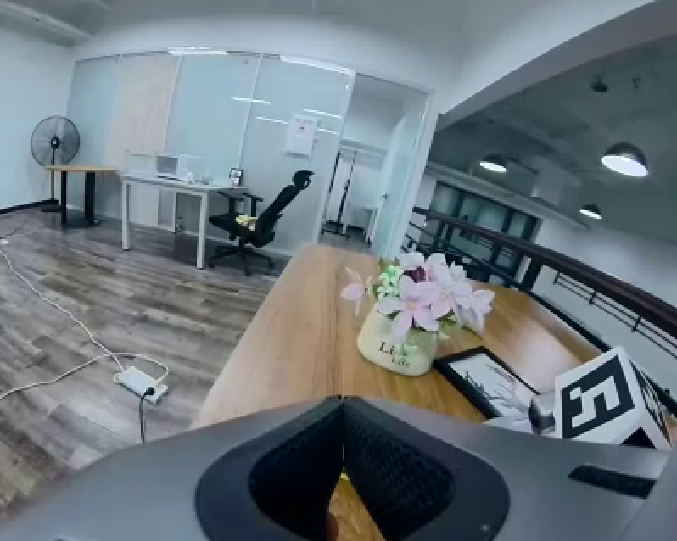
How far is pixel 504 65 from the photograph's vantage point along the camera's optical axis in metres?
1.519

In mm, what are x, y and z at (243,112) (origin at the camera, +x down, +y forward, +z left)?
(-1938, 2764, 1157)

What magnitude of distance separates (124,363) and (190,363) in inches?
13.77

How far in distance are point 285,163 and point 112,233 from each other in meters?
2.367

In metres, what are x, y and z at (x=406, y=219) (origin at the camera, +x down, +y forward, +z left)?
(-0.660, 3.218, -0.873)

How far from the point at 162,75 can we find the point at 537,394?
4470 millimetres

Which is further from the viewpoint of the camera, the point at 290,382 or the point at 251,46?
the point at 251,46

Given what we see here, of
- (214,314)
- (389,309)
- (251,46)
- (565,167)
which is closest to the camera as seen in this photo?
(389,309)

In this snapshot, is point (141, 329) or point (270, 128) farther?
point (270, 128)

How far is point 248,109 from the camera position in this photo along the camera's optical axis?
9.032 feet

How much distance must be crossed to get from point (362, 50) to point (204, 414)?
364.1 cm

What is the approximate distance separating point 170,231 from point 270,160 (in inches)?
67.70

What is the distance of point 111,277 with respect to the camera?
1.718m

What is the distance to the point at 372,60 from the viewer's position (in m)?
2.566

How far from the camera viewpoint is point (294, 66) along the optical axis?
261.2 centimetres

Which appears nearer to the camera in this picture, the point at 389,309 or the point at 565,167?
the point at 389,309

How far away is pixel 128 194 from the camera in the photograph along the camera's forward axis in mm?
2116

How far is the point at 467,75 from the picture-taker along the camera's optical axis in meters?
2.230

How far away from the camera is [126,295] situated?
1.573 meters

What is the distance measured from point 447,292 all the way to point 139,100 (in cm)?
435.9

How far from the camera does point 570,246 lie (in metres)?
5.303

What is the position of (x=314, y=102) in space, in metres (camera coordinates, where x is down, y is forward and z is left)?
(-2.012, 2.757, 0.282)

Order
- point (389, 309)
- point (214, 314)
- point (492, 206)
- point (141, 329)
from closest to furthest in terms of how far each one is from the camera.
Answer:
1. point (389, 309)
2. point (141, 329)
3. point (214, 314)
4. point (492, 206)
